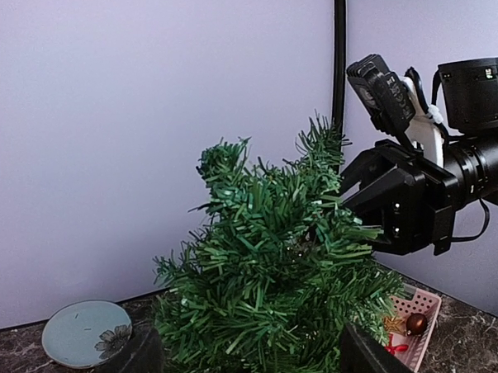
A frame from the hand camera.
Sideways adjustment for the tree?
Answer: Right by 0.4 in.
Determine the axial distance between the fingertips and the tree.
Answer: 2.2 in.
